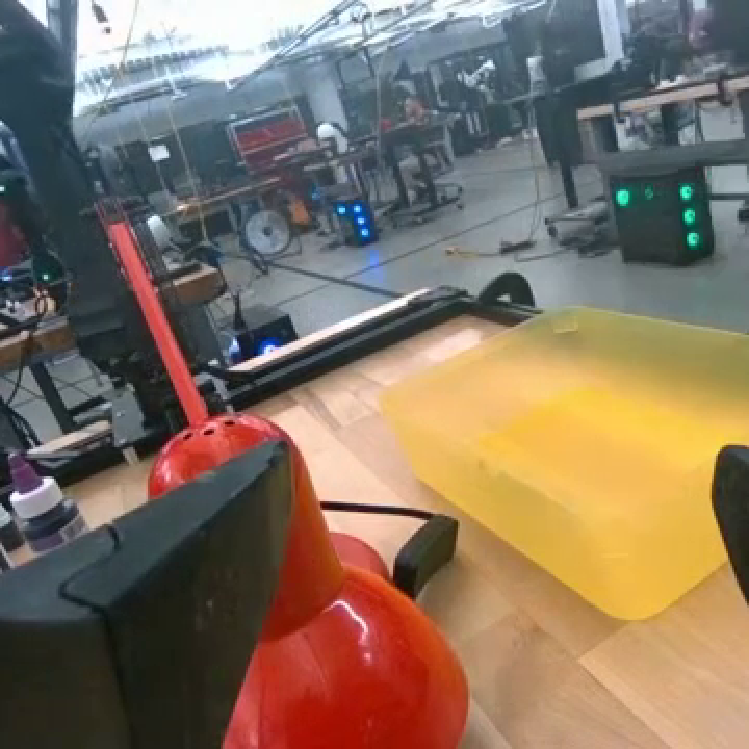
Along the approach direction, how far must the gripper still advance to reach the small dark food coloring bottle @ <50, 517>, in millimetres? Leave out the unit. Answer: 273
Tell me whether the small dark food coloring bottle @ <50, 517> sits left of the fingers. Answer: yep
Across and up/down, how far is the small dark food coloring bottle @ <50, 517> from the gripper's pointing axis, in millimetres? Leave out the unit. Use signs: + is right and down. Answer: (-262, 178)
